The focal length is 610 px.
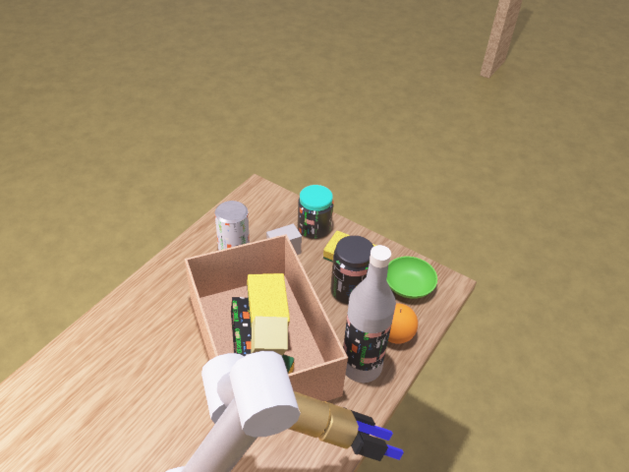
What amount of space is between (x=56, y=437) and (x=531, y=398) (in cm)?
147.0

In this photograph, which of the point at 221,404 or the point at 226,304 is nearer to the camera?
the point at 221,404

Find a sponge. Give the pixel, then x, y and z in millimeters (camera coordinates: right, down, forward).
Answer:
[267, 296], at (-84, 109, 1102)

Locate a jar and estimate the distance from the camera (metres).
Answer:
[314,211], 1.295 metres

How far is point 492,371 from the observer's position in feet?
6.62

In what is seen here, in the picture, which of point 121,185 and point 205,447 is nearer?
point 205,447

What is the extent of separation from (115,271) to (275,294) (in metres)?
1.32

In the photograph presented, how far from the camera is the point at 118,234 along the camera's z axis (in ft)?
7.83

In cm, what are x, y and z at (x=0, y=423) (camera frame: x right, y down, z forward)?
(-52.2, 31.1, 102.1)

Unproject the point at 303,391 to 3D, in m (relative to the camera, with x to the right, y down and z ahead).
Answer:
(-0.019, 0.259, 1.020)

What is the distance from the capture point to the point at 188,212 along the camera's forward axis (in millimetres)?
2487

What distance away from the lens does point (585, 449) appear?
6.024ft

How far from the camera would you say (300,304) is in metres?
1.20

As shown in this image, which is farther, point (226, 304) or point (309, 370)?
point (226, 304)

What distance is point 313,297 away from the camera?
109.9cm

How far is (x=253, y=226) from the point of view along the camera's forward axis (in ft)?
4.50

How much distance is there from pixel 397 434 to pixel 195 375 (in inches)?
37.21

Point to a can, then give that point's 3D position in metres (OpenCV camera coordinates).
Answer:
[232,224], at (-0.162, -0.022, 1.212)

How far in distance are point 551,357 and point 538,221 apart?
2.215ft

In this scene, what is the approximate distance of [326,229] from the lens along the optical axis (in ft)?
4.40
